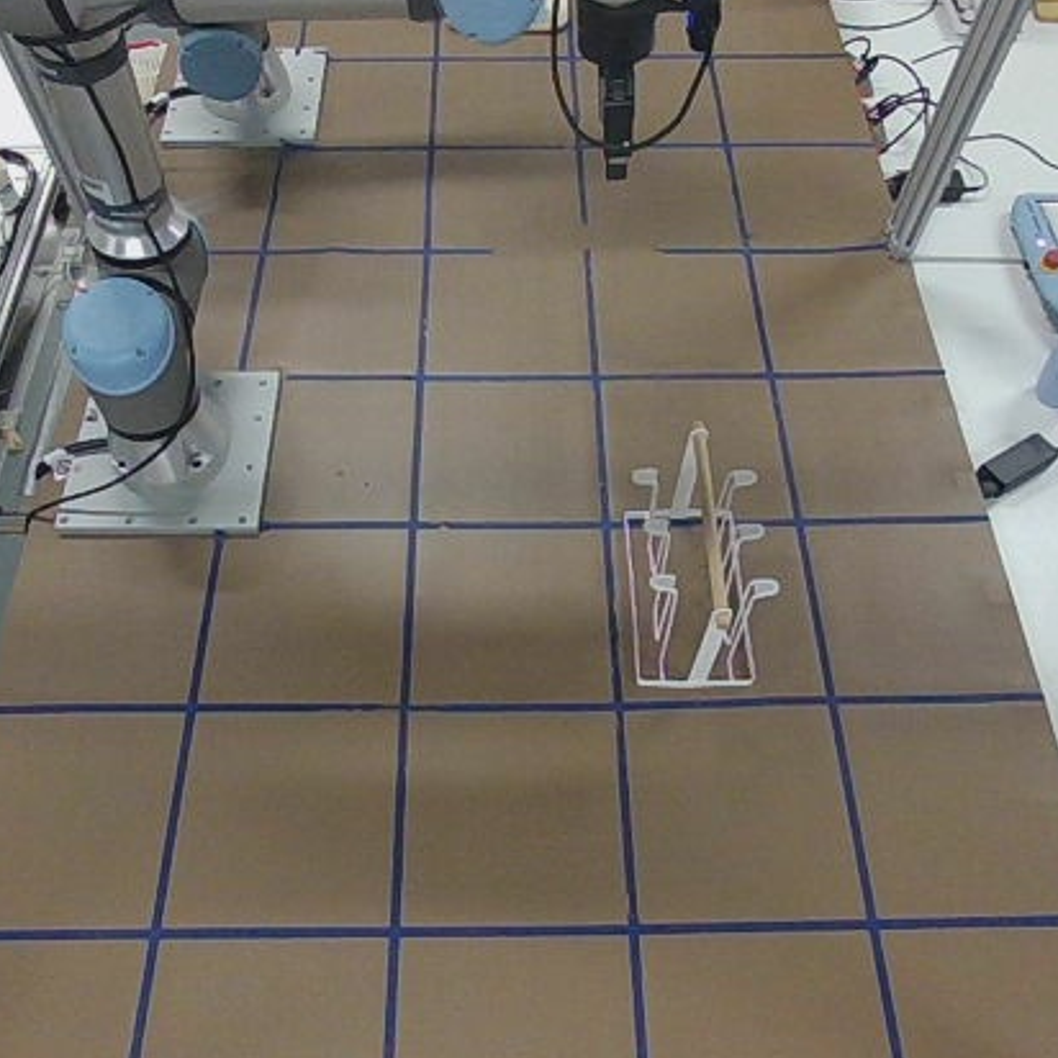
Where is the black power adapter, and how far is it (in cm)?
(997, 476), 127.5 cm
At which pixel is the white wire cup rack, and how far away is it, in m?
(694, 604), 1.120 m
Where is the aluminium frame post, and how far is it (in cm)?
(966, 111), 119.6 cm
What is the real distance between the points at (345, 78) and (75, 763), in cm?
123.6
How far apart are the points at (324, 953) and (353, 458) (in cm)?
60.4
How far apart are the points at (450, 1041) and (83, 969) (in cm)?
36.9
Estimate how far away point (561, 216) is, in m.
1.450
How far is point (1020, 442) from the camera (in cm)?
131.1
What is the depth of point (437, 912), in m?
0.953
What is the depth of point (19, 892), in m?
0.963
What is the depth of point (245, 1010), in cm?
91.0
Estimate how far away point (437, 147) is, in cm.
153.8
